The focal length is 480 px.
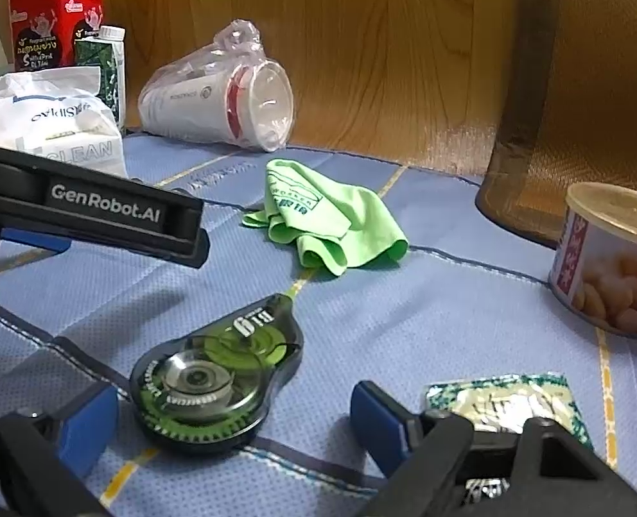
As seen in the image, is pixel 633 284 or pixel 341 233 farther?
pixel 341 233

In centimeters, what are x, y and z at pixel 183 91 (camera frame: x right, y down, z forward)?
(-13.1, -17.0, 44.7)

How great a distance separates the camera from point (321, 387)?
175 millimetres

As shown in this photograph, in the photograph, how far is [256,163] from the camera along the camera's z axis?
410 mm

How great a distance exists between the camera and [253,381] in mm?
151

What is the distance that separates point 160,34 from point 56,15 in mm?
142

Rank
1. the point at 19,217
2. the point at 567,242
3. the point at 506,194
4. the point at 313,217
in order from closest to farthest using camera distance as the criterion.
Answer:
the point at 19,217 → the point at 567,242 → the point at 313,217 → the point at 506,194

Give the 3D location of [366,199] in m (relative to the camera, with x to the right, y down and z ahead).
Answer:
(0.030, -0.036, 0.295)

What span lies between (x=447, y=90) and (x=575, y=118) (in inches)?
5.32

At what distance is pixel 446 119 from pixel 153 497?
1.446 ft

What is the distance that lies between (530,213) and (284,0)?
1.107 feet

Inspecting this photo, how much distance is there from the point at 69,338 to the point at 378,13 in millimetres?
426

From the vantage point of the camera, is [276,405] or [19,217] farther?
[276,405]

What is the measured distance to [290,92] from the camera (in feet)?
1.550

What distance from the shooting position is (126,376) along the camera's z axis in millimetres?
169

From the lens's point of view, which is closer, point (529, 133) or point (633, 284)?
point (633, 284)

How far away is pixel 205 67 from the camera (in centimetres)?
45.6

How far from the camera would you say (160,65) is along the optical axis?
0.546 meters

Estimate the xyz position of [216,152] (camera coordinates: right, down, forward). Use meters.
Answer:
(-0.092, -0.098, 0.427)

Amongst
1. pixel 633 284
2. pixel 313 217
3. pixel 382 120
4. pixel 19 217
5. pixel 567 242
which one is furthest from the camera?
pixel 382 120

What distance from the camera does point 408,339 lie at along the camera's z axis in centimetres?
20.4

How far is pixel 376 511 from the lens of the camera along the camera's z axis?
2.44 inches

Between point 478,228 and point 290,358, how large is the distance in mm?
195
